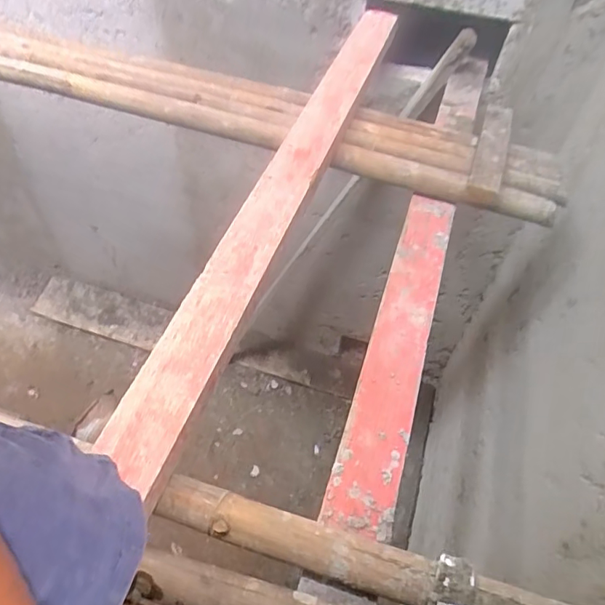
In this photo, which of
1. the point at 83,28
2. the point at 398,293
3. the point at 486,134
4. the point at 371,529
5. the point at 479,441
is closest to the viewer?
the point at 371,529

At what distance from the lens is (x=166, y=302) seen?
2.788 m

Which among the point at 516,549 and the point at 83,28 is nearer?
the point at 516,549

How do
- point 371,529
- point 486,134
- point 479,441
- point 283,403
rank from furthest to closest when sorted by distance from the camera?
1. point 283,403
2. point 479,441
3. point 486,134
4. point 371,529

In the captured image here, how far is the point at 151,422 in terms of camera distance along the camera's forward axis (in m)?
0.633

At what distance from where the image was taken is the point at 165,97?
3.831 feet

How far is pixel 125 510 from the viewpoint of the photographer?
0.356 m

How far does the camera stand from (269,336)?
2.782m

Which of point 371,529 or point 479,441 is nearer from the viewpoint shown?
point 371,529

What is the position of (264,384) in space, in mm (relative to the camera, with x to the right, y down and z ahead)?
(-193, 413, 2604)

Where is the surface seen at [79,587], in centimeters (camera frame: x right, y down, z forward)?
(-14.2, 18.2, 33.0)

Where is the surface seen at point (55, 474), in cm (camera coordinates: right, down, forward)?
(-16.5, 11.5, 34.5)

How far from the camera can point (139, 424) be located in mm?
631

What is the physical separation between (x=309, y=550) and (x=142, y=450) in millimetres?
228

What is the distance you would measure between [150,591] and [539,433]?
80.7 cm

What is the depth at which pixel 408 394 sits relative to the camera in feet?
2.601

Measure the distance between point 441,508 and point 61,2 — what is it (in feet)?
6.906

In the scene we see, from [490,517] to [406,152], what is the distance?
2.904ft

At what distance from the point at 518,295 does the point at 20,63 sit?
57.40 inches

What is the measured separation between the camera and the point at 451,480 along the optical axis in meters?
1.788

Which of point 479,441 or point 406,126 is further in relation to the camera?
point 479,441

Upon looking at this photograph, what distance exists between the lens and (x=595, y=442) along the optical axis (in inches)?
32.48

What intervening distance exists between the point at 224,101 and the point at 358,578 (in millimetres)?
1036
